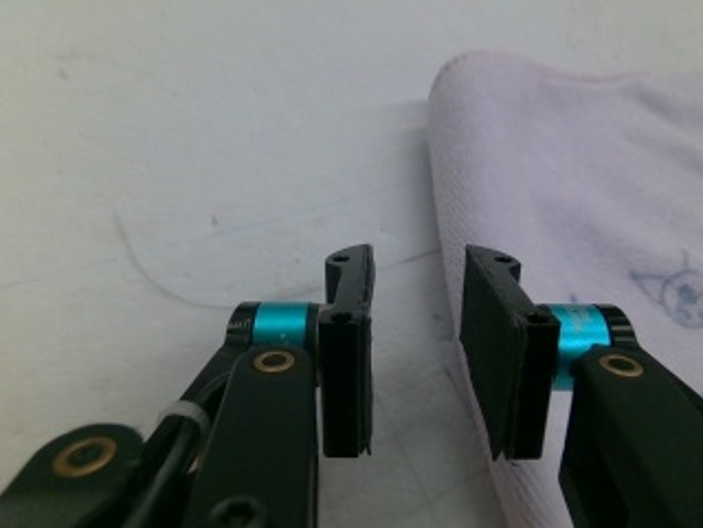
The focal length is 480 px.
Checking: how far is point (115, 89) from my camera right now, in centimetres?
15.1
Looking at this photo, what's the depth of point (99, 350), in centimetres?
10.7
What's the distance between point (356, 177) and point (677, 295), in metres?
0.110
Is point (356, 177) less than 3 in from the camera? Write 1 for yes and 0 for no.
0
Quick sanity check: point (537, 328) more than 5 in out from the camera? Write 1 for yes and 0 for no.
0
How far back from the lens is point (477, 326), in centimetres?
8.9
